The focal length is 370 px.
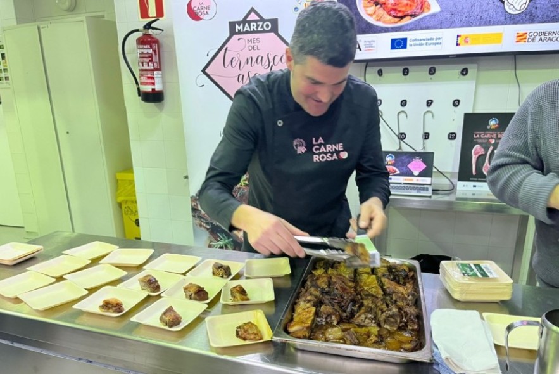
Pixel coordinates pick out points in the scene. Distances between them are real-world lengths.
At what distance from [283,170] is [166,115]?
2220 mm

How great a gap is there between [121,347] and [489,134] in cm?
260

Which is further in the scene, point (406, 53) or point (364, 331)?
point (406, 53)

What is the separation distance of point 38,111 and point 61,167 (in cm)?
66

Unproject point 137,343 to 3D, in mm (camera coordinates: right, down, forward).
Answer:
(-421, 465, 1106)

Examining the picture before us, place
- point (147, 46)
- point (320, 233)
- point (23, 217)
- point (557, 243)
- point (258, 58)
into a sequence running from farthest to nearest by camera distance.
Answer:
point (23, 217) > point (147, 46) > point (258, 58) > point (320, 233) > point (557, 243)

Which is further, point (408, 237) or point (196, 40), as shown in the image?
point (408, 237)

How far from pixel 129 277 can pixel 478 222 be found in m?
2.71

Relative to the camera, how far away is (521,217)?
9.04 ft

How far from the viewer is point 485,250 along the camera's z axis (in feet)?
10.1

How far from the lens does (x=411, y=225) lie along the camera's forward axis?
3189 mm

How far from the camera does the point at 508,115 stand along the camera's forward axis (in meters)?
2.59

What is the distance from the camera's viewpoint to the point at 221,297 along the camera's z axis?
4.20 feet

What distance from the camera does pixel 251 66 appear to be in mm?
2664

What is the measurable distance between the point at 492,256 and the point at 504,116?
1171 millimetres

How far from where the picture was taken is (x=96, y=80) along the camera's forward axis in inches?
156

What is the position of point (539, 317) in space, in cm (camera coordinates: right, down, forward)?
(81, 41, 116)

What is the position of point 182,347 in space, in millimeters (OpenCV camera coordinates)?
(-276, 457, 1061)

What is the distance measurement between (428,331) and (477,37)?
2267 millimetres

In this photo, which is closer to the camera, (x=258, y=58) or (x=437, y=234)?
(x=258, y=58)

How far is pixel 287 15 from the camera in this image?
249 centimetres

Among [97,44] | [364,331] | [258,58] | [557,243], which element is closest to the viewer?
[364,331]

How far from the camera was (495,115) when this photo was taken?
2.60m
